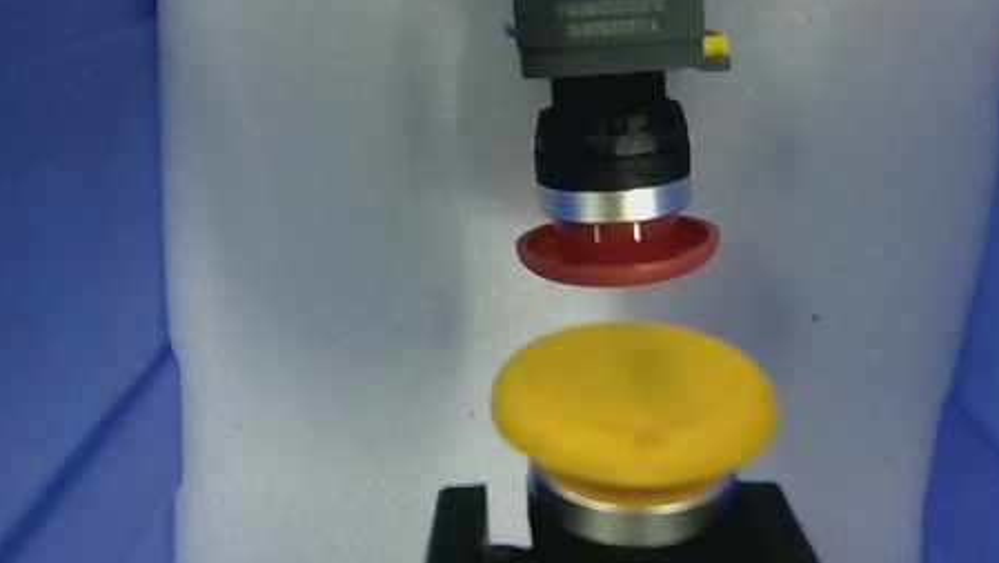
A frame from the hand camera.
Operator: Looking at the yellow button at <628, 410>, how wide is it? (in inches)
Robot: 1.6 inches
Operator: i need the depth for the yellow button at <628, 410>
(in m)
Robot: 0.142 meters
